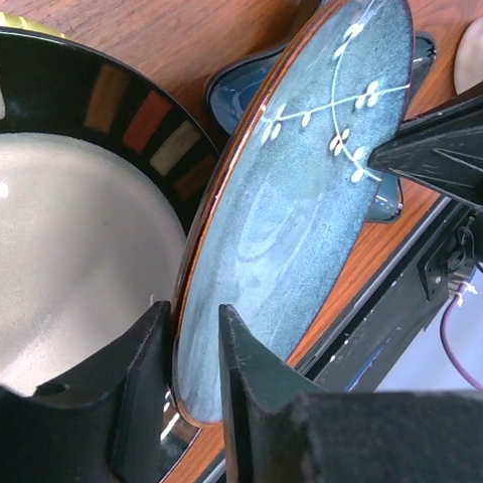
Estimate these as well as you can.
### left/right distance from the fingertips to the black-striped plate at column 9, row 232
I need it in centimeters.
Left 7.4 centimeters

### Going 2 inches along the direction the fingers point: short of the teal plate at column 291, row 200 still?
Yes

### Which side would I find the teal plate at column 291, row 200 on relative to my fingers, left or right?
Right

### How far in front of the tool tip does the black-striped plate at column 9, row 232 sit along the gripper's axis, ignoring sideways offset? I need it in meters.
0.026 meters

